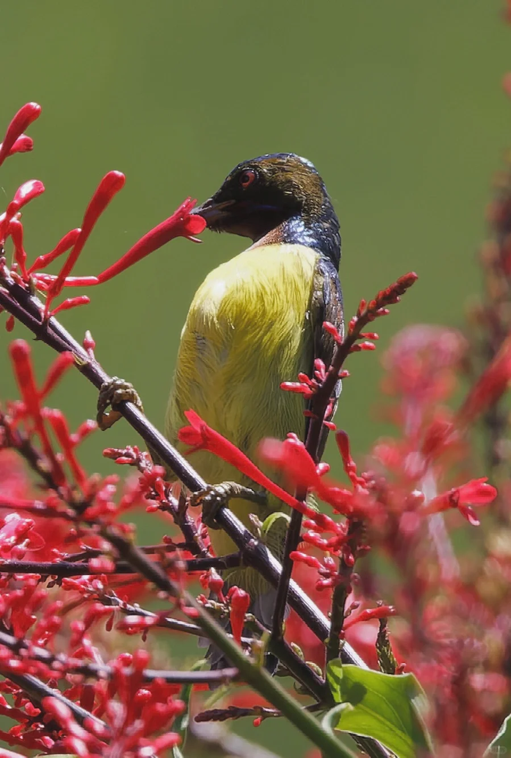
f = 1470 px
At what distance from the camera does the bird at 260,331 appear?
30.5 cm

